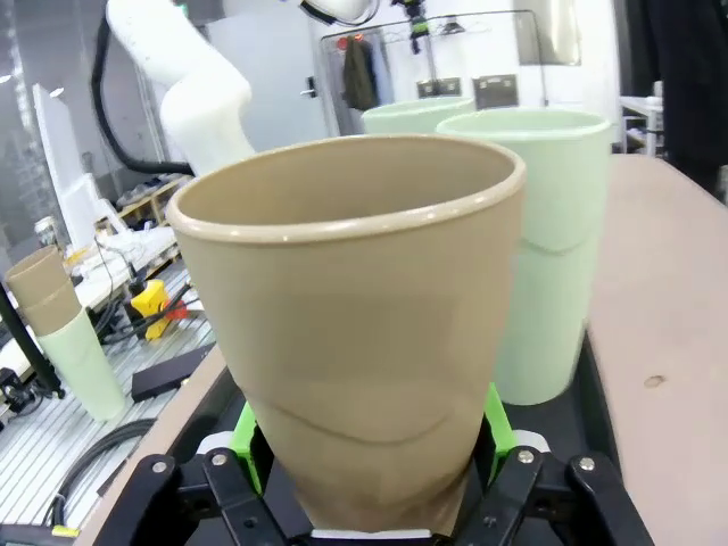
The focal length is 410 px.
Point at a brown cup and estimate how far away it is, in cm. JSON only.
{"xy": [353, 330], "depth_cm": 6.8}
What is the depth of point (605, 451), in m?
0.178
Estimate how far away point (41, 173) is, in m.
2.036
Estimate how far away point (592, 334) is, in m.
0.274
